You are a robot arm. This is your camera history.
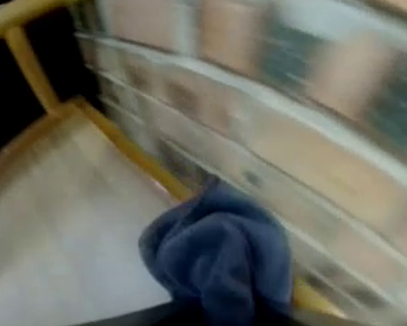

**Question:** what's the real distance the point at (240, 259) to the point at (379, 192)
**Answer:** 8.2 centimeters

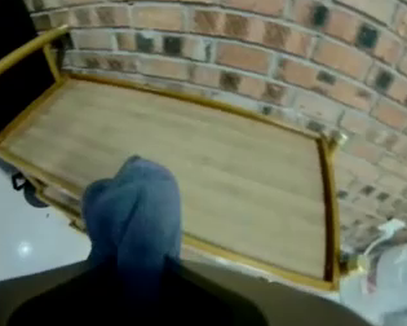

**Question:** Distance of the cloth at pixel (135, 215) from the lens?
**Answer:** 9.7 centimeters

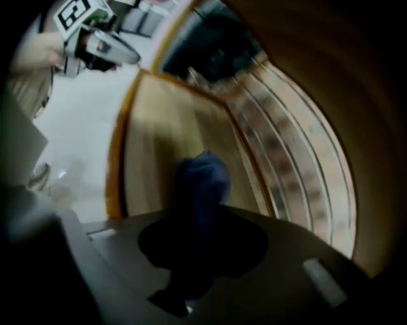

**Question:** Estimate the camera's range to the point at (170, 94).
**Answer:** 17.2 centimeters

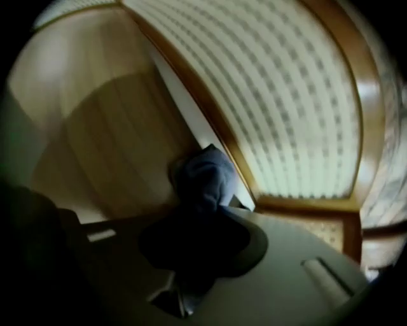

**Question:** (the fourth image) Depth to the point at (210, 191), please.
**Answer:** 10.1 centimeters

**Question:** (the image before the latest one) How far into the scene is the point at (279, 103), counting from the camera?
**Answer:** 22.9 centimeters

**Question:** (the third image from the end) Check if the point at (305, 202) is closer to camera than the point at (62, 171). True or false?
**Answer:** false

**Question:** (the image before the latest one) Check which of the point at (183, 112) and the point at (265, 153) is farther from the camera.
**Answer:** the point at (265, 153)

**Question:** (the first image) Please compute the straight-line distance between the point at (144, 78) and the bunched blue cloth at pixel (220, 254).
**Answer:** 18.5 centimeters

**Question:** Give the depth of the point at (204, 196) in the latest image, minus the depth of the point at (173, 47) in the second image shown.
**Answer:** -29.9 centimeters

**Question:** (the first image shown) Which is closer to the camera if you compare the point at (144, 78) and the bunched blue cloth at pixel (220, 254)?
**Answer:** the bunched blue cloth at pixel (220, 254)

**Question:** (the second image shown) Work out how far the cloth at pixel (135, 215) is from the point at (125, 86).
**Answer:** 40.6 centimeters

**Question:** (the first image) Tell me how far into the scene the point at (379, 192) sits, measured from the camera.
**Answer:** 8.7 centimeters

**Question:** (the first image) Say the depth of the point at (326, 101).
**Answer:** 8.9 centimeters

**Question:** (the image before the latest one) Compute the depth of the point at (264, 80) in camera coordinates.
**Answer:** 25.1 centimeters

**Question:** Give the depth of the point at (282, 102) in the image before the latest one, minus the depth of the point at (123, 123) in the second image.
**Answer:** -12.9 centimeters

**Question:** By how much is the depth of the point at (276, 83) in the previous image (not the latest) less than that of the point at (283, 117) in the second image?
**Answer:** 26.3 centimeters

